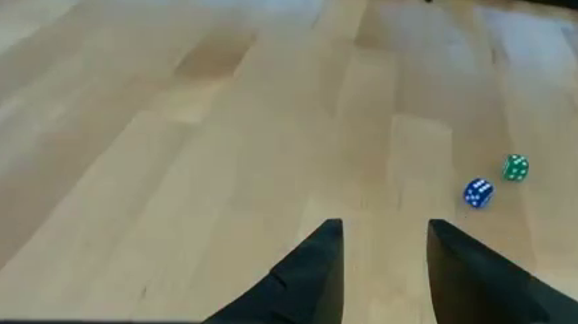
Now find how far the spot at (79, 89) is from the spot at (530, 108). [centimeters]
Close to 38.8 centimeters.
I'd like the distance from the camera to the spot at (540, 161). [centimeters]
Depth: 32.4 centimeters.
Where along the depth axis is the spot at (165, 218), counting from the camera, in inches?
I'd say 10.4 inches.
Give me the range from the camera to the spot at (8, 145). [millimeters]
Looks like 301 millimeters.
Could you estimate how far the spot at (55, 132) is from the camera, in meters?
Depth: 0.313 meters.
